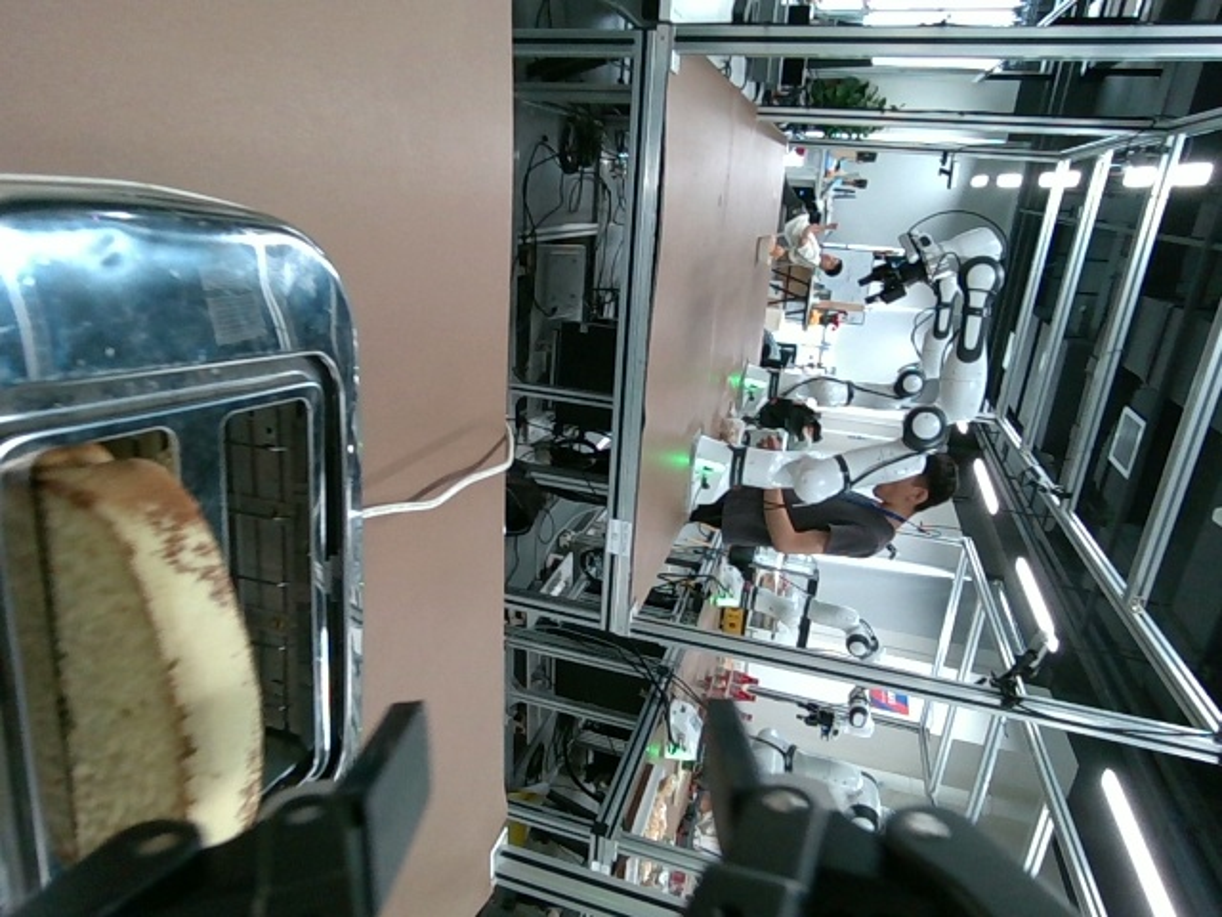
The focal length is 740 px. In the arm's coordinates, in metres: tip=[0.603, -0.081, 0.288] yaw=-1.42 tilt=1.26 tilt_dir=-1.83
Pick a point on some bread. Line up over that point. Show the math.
Bread: pixel (125, 658)
Going straight down, the gripper lands: left of the image
Error right in the image ≈ -0.027 m (as if seen from straight overhead; perspective puts the point's pixel right of the landing spot)
Error up in the image ≈ 0.019 m
Image right, in the arm's axes = (cos(yaw), sin(yaw)) = (cos(-1.42), sin(-1.42)) = (0.150, -0.989)
Image up, in the arm's axes = (-sin(yaw), cos(yaw)) = (0.989, 0.150)
Move = error right × image right + error up × image up = -0.027 × (0.150, -0.989) + 0.019 × (0.989, 0.150) = (0.015, 0.030) m
Goal = tip + move = (0.603, -0.081) + (0.015, 0.030) = (0.618, -0.051) m
Distance to move = √(0.015² + 0.030²) = 0.034 m
Lined up to begin with (within 0.02 m)? 0.034 ≥ 0.02, so no
